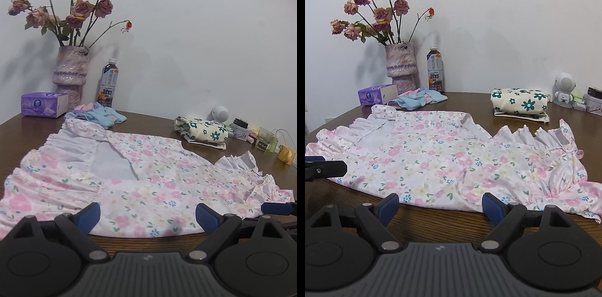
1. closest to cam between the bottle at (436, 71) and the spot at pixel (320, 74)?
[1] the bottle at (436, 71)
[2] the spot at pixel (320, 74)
[1] the bottle at (436, 71)
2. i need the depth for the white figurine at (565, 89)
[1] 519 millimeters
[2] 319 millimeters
[1] 519 millimeters
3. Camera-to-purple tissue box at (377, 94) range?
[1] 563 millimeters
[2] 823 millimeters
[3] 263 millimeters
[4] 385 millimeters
[1] 563 millimeters
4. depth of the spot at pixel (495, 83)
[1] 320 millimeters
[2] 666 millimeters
[2] 666 millimeters
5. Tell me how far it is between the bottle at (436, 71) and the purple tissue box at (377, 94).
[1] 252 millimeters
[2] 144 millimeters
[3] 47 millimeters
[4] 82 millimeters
[1] 252 millimeters
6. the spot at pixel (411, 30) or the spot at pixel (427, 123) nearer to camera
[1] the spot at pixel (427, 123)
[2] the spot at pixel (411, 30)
[1] the spot at pixel (427, 123)
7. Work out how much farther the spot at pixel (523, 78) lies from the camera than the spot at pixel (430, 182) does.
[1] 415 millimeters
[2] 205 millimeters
[1] 415 millimeters
